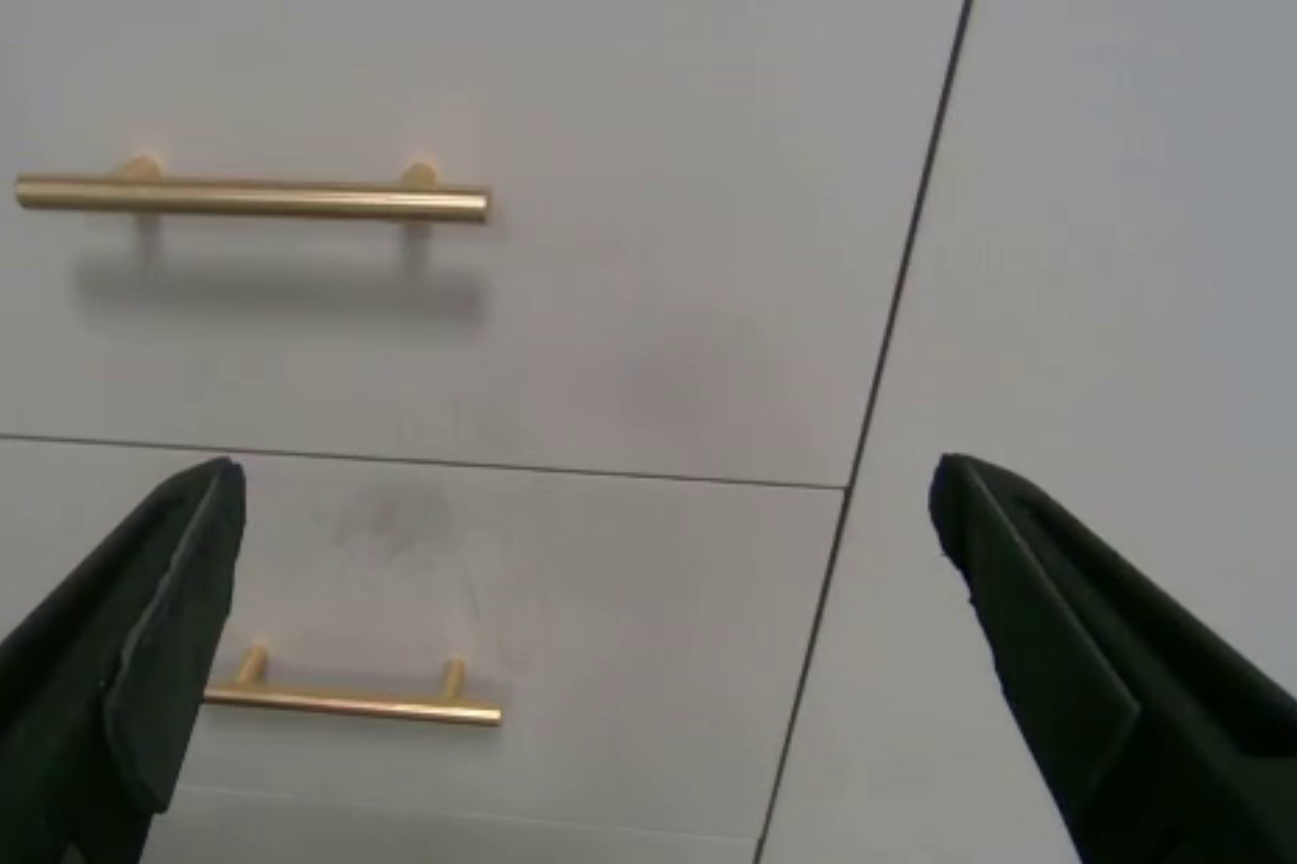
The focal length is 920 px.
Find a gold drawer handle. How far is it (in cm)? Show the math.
Pixel: (129, 191)
Endpoints: (15, 184), (490, 194)
Apparent size = √((490 - 15)² + (194 - 184)²) = 475 px
Actual size ≈ 13.9 cm
Distance = focal length · actual size / apparent size = 920 · 13.9 / 475 = 26.9 cm
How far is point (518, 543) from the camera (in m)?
0.378
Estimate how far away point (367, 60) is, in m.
0.262
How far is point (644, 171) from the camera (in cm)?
27.7
